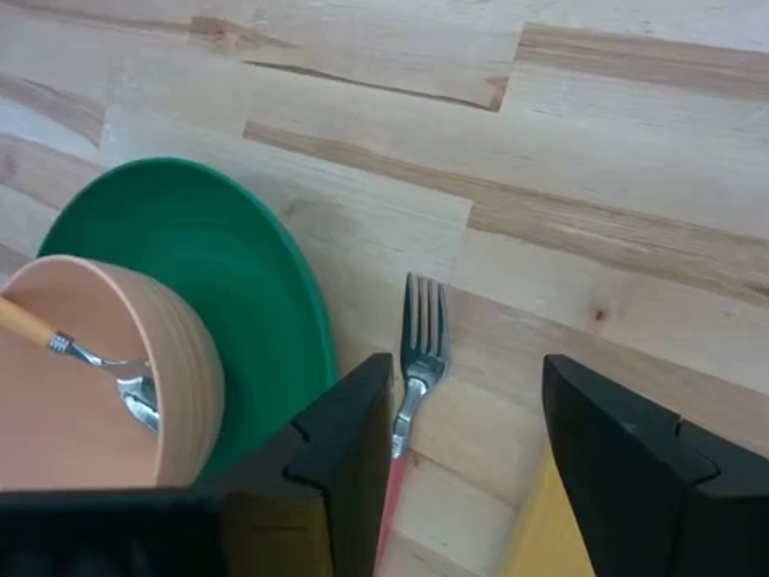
Q1. distance from fingertips to the plate seen at x=165, y=218? Answer in meters. Format: JSON
A1. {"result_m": 0.286}

Q2. How far must the jaws travel forward to reach the level of the fork seen at x=425, y=313? Answer in meters. Format: JSON
A2. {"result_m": 0.152}

Q3. teleop check: sideways distance from claw to the bowl seen at x=66, y=441? Answer in meters. Format: JSON Positive means right.
A3. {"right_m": -0.241}

Q4. Please estimate the fingertips' distance from the spoon seen at x=2, y=311. Answer in meters. Format: JSON
A4. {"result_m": 0.301}

